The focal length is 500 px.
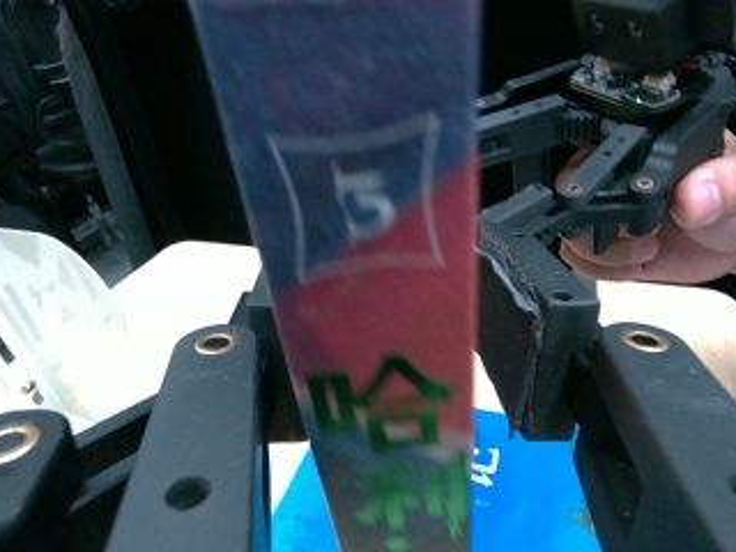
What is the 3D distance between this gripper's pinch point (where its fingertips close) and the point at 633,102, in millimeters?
146

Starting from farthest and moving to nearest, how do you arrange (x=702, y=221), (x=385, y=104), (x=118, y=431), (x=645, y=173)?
(x=702, y=221) > (x=645, y=173) > (x=118, y=431) > (x=385, y=104)

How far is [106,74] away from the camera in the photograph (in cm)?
120.0

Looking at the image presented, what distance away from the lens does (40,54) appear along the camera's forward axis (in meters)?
1.512

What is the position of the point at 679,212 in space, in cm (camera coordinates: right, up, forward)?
(12.3, 2.5, 19.6)

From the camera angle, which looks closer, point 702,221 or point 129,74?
point 702,221

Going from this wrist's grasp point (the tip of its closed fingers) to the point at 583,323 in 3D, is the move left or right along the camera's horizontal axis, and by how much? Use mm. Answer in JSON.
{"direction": "right", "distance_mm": 23}

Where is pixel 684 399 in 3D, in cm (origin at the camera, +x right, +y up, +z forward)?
(3.9, -1.5, 6.2)

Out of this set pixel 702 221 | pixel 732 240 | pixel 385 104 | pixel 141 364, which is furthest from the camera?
pixel 141 364

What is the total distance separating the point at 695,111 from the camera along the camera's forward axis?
0.187m

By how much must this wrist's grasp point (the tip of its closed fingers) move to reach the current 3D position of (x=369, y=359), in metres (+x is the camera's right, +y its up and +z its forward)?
(-0.009, -0.008, -0.050)

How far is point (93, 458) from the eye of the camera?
6.4 centimetres

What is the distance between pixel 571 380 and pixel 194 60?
132.5 cm

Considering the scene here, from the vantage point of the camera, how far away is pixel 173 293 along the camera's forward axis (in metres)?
0.529

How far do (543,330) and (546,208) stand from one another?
117mm

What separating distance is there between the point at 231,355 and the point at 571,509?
0.764 feet

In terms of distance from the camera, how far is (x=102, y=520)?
0.061m

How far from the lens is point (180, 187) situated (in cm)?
144.3

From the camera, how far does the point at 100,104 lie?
1.274 m

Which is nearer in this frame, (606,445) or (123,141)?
(606,445)

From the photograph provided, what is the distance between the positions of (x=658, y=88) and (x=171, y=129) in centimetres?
135.4

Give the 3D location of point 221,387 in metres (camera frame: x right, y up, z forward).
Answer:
(-0.019, -0.014, 0.064)

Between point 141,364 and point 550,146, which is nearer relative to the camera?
point 550,146

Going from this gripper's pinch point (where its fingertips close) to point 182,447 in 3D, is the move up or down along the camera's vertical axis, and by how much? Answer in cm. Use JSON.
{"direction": "down", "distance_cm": 1.7}

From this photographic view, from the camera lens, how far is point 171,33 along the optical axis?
3.868ft

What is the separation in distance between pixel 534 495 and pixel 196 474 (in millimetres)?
243
